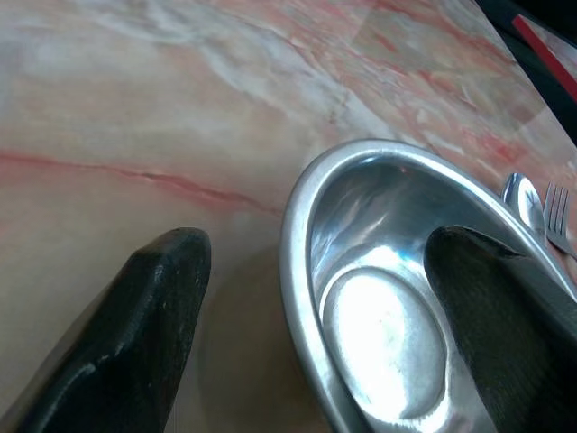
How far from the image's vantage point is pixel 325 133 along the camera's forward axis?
19.6 centimetres

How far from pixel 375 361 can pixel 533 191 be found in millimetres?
180

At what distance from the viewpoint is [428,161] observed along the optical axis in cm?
13.7

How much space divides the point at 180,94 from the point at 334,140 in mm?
81

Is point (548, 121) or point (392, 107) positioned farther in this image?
point (548, 121)

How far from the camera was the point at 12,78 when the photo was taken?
132mm

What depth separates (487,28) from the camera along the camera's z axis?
1.756 feet

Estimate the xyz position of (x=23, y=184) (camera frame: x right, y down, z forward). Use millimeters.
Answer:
(-83, -10, 112)

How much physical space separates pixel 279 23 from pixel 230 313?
20.8 cm

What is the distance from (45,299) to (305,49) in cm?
21.0

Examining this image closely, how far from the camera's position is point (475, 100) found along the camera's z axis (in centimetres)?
33.4

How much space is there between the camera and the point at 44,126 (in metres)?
0.127

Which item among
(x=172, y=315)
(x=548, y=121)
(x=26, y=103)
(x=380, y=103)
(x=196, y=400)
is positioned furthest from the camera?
(x=548, y=121)

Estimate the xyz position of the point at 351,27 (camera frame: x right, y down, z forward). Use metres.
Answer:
(0.048, -0.156, 0.301)

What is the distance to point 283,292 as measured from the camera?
87 millimetres

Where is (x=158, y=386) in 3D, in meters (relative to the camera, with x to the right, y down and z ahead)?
(-0.025, 0.031, 0.067)

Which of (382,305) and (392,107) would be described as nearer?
(382,305)

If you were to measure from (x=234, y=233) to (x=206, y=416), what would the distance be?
2.38 inches

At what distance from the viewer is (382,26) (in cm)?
33.6

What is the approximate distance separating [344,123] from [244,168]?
8.1 centimetres

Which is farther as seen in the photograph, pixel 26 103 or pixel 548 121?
pixel 548 121

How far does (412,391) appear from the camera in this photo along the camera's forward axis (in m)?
0.130

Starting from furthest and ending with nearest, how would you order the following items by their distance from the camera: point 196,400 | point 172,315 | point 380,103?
point 380,103, point 196,400, point 172,315
